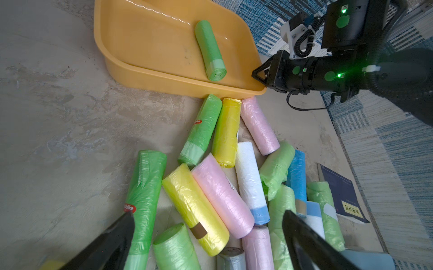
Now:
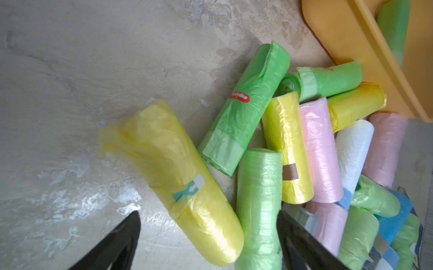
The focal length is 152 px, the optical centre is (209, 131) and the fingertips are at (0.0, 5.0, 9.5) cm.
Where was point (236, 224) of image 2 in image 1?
out of view
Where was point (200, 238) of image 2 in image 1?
out of view
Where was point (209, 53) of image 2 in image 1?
[96, 177]
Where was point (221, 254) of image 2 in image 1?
out of view
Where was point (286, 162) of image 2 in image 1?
[194, 223]
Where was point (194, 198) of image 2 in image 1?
out of view
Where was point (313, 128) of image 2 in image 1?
[208, 182]
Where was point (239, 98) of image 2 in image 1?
[128, 210]
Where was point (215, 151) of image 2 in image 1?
out of view
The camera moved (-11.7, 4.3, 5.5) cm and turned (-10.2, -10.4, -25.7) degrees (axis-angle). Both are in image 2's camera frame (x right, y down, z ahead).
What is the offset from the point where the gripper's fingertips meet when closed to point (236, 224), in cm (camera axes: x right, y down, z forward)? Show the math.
Same point in image 1: out of view, so can't triangulate
Estimated depth ≈ 15.1 cm
Right of the camera ≈ 2.7 cm
Down from the camera ≈ 8.8 cm
Offset = (right, down, depth) - fingertips = (2.7, 8.8, 15.1) - (0.0, 5.0, 9.5) = (2.7, 3.8, 5.6) cm
Between the fingers? no
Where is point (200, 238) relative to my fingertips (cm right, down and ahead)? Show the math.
Same point in image 1: out of view, so can't triangulate
Estimated depth ≈ 13.1 cm
Right of the camera ≈ -0.7 cm
Down from the camera ≈ 8.7 cm
Offset = (right, down, depth) - fingertips = (-0.7, 8.7, 13.1) - (0.0, 5.0, 9.5) = (-0.7, 3.7, 3.6) cm
Between the fingers? no
